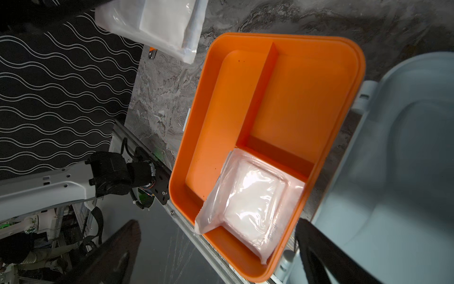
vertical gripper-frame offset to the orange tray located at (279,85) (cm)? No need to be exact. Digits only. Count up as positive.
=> 6
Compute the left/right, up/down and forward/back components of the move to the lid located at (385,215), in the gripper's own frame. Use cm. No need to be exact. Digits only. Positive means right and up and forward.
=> (13, -2, 3)
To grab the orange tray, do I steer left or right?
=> right
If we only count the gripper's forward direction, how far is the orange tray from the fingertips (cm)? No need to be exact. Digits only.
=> 12
